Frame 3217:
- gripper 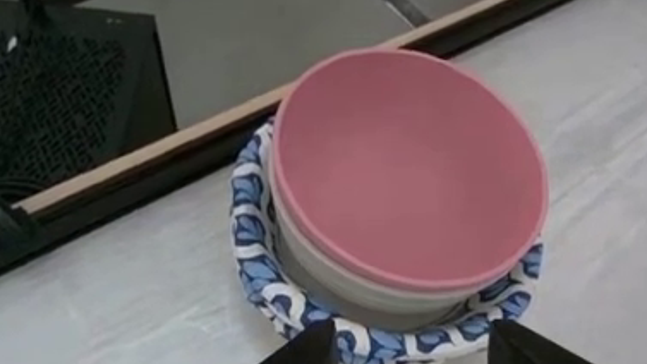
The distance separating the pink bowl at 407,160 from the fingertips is 0.227 metres.
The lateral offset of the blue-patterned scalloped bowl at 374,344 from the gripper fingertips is 0.005 metres to the left.
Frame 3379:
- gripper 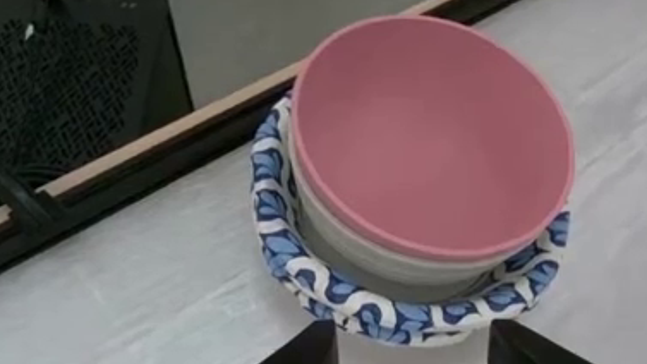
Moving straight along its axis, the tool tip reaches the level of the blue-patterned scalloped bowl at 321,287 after 0.154 metres.
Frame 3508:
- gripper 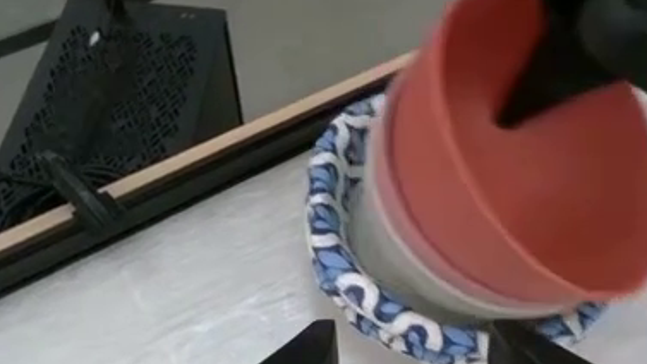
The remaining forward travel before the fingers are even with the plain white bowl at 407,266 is 0.157 metres.
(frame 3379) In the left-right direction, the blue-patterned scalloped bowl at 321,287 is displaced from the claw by 0.031 metres to the left.
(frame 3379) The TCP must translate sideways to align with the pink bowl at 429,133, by 0.027 metres to the right.
